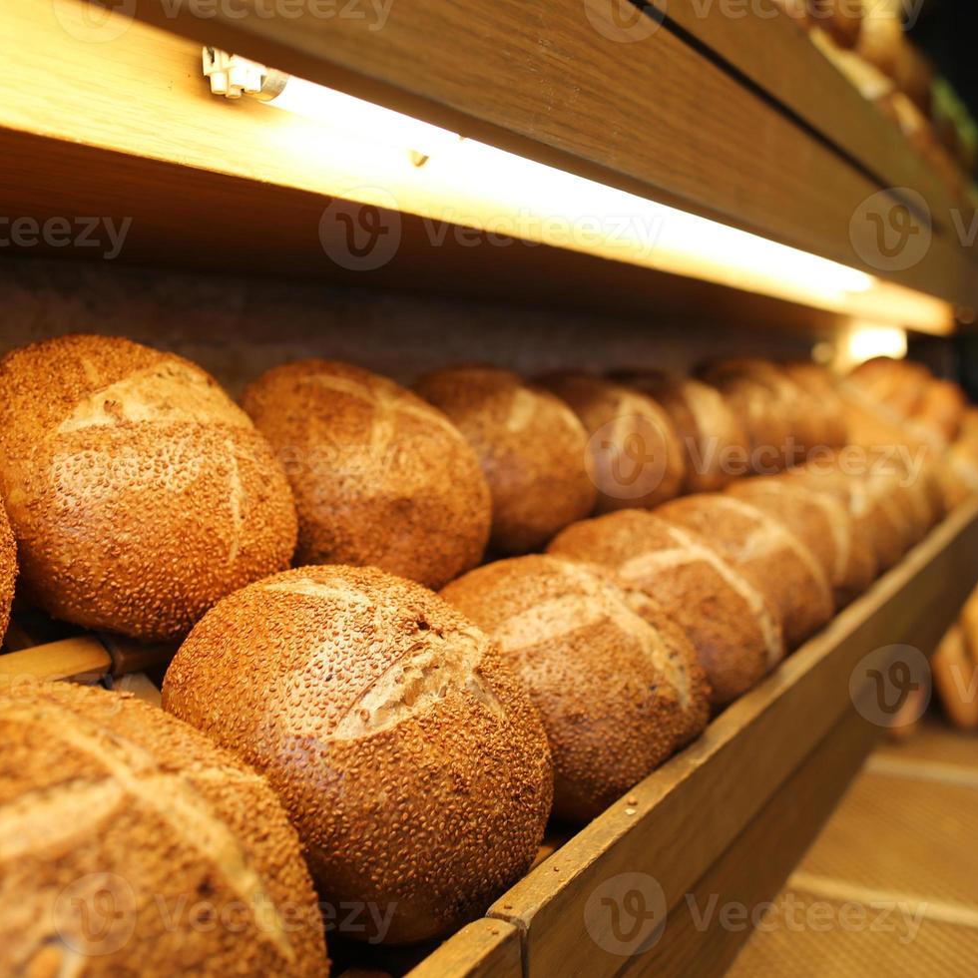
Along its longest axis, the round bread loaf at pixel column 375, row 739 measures 20.0 centimeters.
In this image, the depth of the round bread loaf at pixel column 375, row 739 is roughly 60.3 centimeters.
